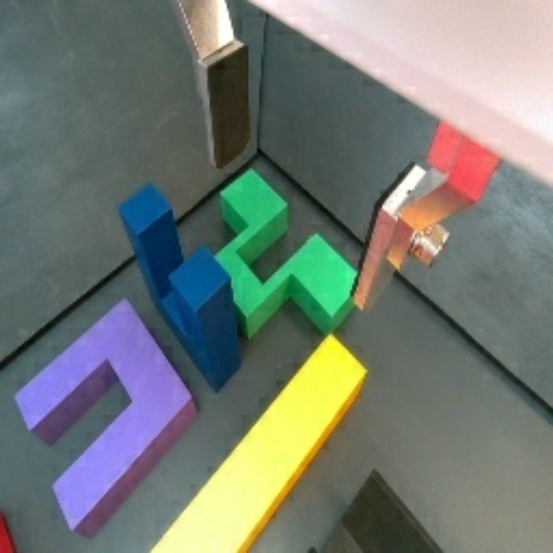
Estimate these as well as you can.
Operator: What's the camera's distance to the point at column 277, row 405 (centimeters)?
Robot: 25.1 centimeters
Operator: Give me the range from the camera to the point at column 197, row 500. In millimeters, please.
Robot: 222 millimeters
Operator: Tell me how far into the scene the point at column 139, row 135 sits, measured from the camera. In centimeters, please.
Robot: 35.1 centimeters
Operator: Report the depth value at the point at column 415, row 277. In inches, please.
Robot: 13.2 inches
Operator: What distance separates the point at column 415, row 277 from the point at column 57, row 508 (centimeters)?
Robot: 34.3 centimeters
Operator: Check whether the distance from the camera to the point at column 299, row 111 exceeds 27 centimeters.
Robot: yes
